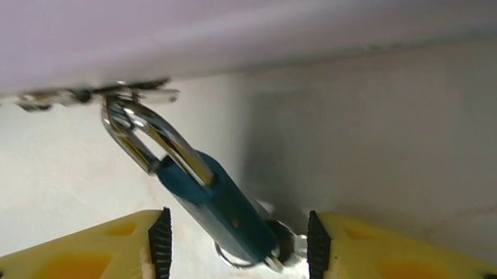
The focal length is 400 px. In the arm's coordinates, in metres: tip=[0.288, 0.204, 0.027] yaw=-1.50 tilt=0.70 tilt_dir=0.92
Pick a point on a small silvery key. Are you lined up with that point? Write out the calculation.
Small silvery key: pixel (285, 248)
Going straight down, the gripper lands at: (245, 227)
Error right in the image: about 0.003 m
Error up in the image: about -0.010 m
Image right, in the arm's axes = (cos(yaw), sin(yaw)) = (cos(-1.50), sin(-1.50)) = (0.071, -0.997)
Image up, in the arm's axes = (-sin(yaw), cos(yaw)) = (0.997, 0.071)
Move = error right * image right + error up * image up = 0.003 * (0.071, -0.997) + (-0.010) * (0.997, 0.071) = (-0.010, -0.004) m
Goal = tip + move = (0.288, 0.204) + (-0.010, -0.004) = (0.278, 0.200) m
Length of the move = sqrt((-0.010)^2 + (-0.004)^2) = 0.011 m
Lined up (within 0.02 m)? 0.011 < 0.02, so yes
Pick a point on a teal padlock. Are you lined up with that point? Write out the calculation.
Teal padlock: pixel (216, 204)
Going straight down, the gripper lands at: (245, 227)
Error right in the image: about -0.004 m
Error up in the image: about 0.006 m
Image right, in the arm's axes = (cos(yaw), sin(yaw)) = (cos(-1.50), sin(-1.50)) = (0.071, -0.997)
Image up, in the arm's axes = (-sin(yaw), cos(yaw)) = (0.997, 0.071)
Move = error right * image right + error up * image up = -0.004 * (0.071, -0.997) + 0.006 * (0.997, 0.071) = (0.006, 0.004) m
Goal = tip + move = (0.288, 0.204) + (0.006, 0.004) = (0.294, 0.208) m
Length of the move = sqrt(0.006^2 + 0.004^2) = 0.007 m
Lined up (within 0.02 m)? 0.007 < 0.02, so yes
